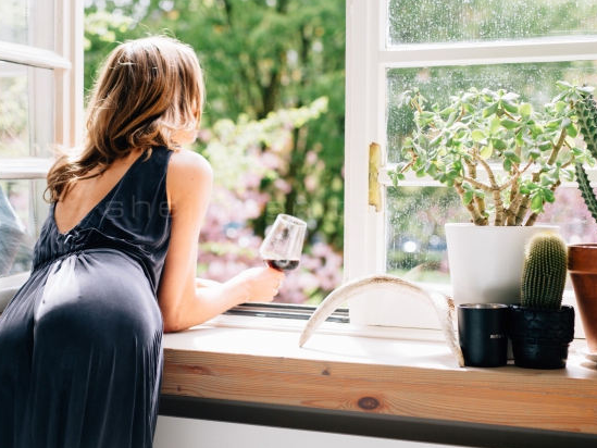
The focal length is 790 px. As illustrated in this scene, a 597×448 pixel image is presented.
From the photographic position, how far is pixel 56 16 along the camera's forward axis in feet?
6.79

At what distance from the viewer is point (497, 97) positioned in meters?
1.57

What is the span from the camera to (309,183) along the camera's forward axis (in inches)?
236

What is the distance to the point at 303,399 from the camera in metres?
1.59

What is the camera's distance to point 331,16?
5877 millimetres

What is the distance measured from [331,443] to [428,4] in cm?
102

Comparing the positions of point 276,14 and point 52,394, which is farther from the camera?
point 276,14

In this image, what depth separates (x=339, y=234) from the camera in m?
5.84

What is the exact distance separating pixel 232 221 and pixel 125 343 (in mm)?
4243

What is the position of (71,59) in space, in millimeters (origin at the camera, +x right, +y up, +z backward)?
(-620, 450, -2112)

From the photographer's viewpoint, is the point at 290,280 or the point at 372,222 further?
the point at 290,280

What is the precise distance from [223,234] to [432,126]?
13.1 ft

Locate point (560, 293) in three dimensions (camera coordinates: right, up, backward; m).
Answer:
(0.49, -0.13, -1.50)

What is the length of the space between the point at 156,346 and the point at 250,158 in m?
4.19

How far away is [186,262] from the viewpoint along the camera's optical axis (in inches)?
69.4

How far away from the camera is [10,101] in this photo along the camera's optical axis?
1935 millimetres

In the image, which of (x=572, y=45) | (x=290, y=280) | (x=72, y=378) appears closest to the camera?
(x=72, y=378)

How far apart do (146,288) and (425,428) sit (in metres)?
0.66

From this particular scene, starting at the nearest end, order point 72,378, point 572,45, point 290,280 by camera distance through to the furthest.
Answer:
point 72,378 → point 572,45 → point 290,280

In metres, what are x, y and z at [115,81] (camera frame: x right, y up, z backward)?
(-0.43, 0.33, -1.81)

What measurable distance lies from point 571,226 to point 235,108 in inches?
184

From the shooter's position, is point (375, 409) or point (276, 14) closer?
point (375, 409)

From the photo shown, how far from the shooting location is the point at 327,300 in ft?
5.63
